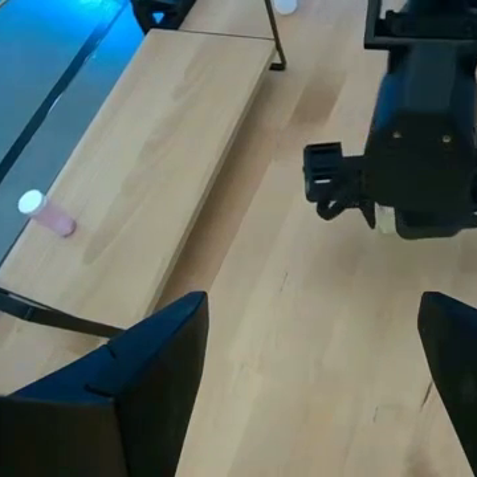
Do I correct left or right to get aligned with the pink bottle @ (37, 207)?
Left.
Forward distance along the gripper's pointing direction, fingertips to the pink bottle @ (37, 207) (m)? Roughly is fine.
About 0.32 meters.
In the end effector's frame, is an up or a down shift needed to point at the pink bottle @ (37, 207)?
Down.
